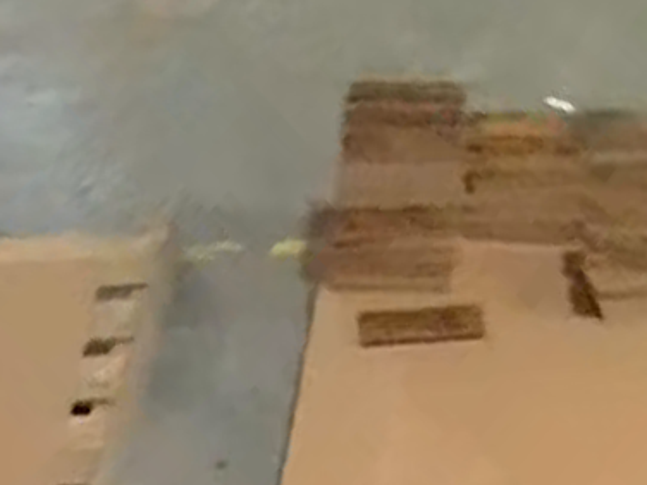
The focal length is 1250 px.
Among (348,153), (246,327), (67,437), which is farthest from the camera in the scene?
(246,327)

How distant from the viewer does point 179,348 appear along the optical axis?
1.995 meters

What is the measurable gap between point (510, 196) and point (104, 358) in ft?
2.020

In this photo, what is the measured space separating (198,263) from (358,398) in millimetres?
488

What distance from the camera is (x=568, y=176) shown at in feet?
5.871

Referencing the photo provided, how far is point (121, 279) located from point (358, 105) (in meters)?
0.422

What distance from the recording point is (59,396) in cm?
169.3

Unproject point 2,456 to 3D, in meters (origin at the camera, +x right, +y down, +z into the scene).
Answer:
(-0.406, 0.272, 1.608)

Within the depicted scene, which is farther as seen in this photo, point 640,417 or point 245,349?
point 245,349

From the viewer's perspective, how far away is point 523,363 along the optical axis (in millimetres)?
1705

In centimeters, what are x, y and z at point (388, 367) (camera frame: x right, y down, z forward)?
(8.8, 17.0, 169.8)

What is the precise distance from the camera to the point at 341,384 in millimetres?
1671

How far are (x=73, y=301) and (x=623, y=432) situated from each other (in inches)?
31.07

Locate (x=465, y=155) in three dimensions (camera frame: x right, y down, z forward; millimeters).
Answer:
(206, -126, 1812)

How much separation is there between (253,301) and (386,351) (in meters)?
0.378

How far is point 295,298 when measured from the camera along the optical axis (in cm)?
204.4

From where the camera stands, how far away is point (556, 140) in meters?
1.810

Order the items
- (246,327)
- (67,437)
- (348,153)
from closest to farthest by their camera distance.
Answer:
(67,437) → (348,153) → (246,327)

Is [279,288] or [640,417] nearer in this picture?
[640,417]

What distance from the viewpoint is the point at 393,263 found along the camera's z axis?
1.767 metres

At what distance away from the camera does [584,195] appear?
177.9 cm

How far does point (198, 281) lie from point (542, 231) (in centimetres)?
57.9

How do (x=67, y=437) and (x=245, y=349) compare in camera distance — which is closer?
(x=67, y=437)
